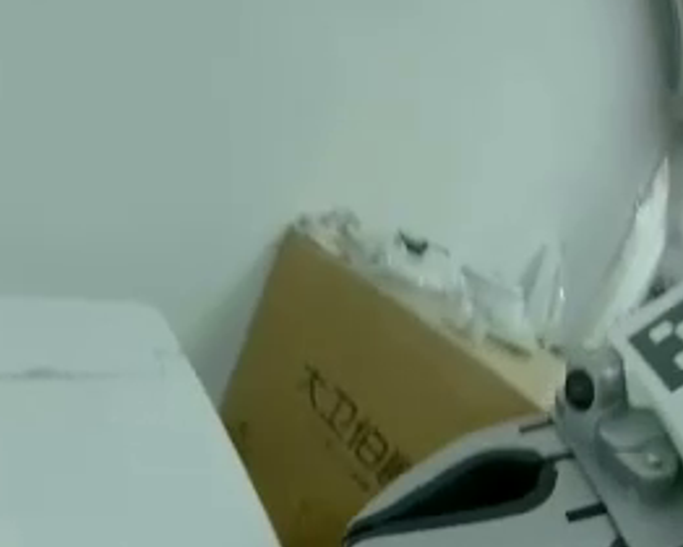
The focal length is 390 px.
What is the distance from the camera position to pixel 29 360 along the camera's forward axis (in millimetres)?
384

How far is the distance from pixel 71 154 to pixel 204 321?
456 mm

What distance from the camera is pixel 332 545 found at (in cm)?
67.7

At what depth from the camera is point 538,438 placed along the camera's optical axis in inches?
7.13

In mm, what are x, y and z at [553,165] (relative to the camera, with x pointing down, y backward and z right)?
(-489, -1779, 922)

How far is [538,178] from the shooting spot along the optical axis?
171.3 centimetres

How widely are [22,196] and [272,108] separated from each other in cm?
48.6

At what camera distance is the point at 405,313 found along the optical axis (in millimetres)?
696

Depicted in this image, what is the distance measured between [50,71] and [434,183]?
1.004 metres

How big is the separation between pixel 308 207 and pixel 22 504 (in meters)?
0.816

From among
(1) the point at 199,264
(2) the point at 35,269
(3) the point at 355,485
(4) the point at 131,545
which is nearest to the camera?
(4) the point at 131,545

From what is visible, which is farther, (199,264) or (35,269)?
(199,264)

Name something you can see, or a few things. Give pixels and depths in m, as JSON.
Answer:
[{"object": "big cardboard box", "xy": [381, 431], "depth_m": 0.669}]

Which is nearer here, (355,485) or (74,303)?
(74,303)

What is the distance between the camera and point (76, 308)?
54.6cm

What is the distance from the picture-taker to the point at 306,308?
0.846m

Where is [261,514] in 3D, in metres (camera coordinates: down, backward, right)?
(0.253, -0.361, -0.073)

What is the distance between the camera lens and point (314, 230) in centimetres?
95.0
